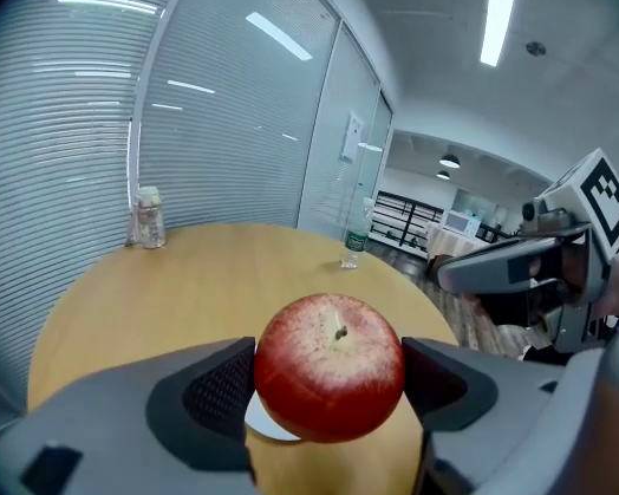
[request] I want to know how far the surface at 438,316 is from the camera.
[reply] 0.37 metres
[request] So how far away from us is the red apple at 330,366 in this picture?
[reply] 0.05 metres
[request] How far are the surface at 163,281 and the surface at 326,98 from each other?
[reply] 1.52 metres
